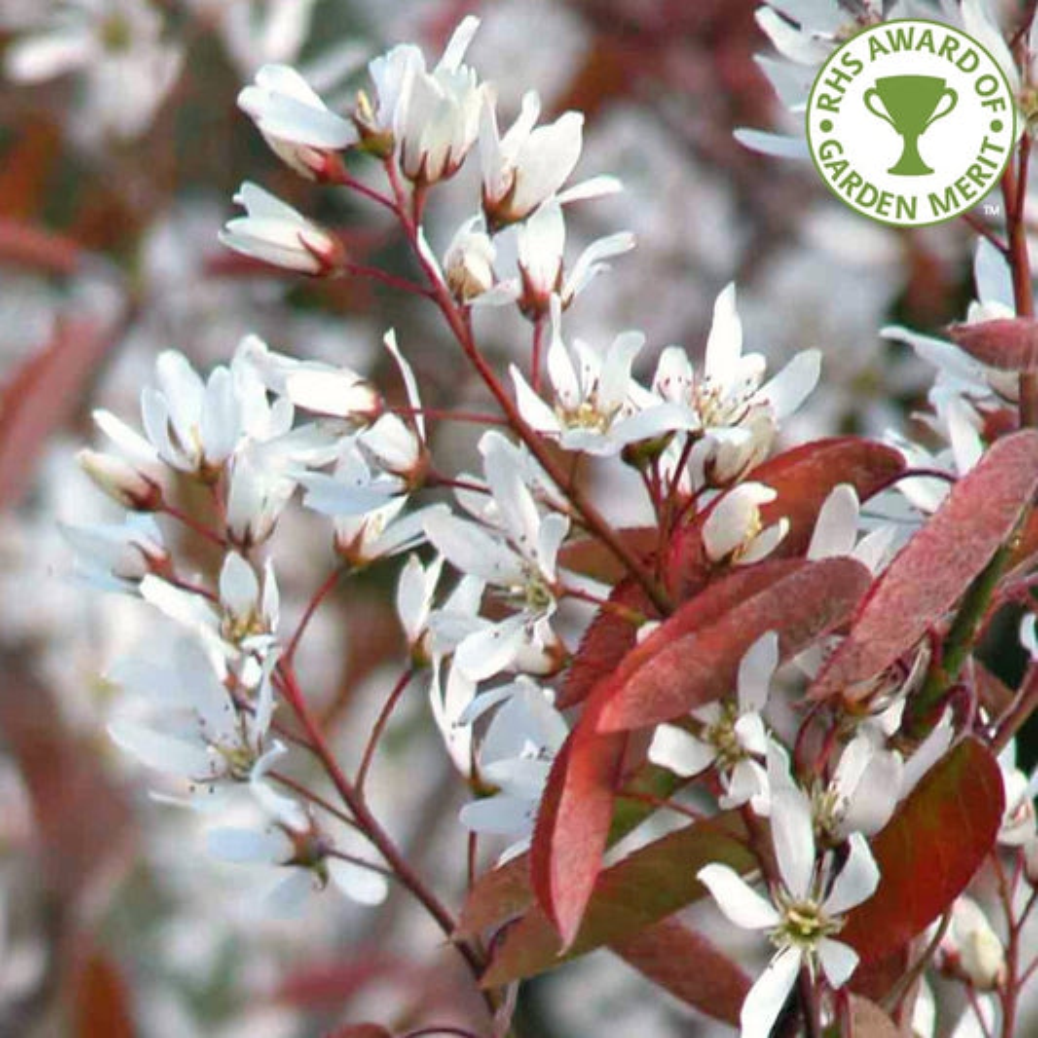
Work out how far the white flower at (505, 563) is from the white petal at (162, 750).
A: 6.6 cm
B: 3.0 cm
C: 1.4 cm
A
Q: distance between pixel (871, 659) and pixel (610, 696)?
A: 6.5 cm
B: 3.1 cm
B
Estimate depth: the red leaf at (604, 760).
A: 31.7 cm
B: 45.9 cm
B
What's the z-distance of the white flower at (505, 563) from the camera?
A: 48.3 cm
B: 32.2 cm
A
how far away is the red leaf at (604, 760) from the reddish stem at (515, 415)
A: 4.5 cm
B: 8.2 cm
A
